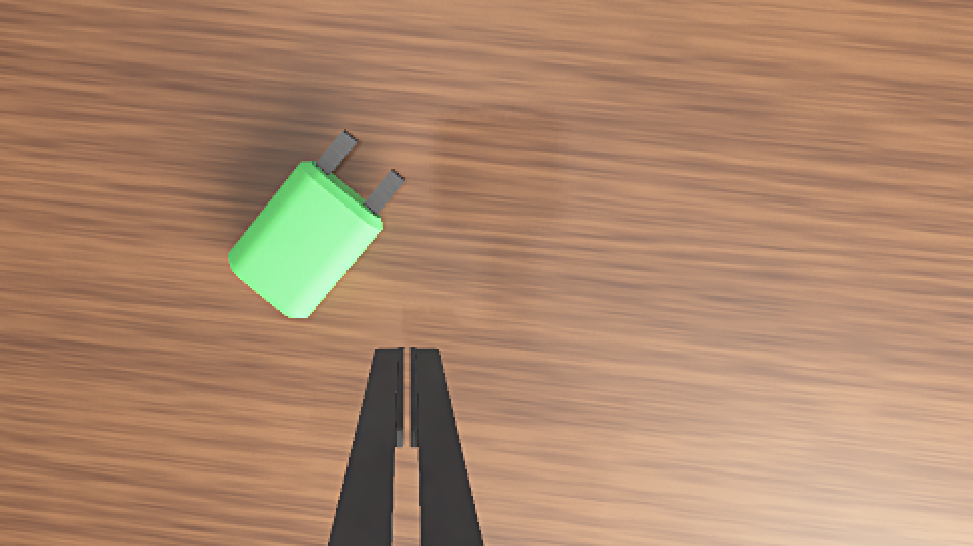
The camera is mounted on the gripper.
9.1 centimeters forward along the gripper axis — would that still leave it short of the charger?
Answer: no
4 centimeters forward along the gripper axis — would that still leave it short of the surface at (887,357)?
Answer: yes
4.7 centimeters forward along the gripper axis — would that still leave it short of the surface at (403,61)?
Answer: yes
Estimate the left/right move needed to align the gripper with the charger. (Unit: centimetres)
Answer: left 3.4 centimeters
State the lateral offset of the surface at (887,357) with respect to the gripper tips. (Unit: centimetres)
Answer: right 17.8 centimeters
